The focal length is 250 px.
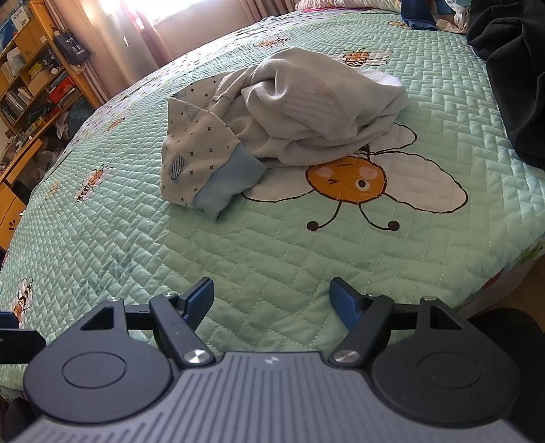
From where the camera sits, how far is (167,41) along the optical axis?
1.775m

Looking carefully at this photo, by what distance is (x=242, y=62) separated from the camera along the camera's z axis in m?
0.565

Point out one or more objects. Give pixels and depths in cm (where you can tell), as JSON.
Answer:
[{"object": "light blue cuff", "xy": [225, 186], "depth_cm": 22.0}, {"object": "crumpled pale garment", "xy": [307, 112], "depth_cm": 17.7}, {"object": "wooden bookshelf", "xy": [37, 78]}, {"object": "black garment", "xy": [518, 89]}, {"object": "mint-green quilt", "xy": [266, 245], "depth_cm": 18.9}]

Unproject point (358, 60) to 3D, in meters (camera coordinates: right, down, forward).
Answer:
(0.150, -0.285, 0.365)

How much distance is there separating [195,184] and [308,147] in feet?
0.346

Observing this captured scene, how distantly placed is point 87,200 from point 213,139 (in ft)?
1.076

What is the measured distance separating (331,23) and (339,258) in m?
0.822

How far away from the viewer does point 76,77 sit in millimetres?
1443

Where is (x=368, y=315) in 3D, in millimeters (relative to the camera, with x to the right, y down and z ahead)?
(32, 31, 77)

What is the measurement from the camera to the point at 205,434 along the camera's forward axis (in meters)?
0.033

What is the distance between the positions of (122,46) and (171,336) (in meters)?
2.592

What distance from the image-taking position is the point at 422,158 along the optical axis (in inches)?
7.34

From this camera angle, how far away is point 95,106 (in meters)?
1.696

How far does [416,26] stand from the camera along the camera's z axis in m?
0.429

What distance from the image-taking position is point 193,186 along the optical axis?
0.734 ft

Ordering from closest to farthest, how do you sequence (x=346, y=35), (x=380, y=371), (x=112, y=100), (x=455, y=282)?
(x=380, y=371) → (x=455, y=282) → (x=346, y=35) → (x=112, y=100)

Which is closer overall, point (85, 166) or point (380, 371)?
point (380, 371)

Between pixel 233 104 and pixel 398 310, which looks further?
pixel 233 104
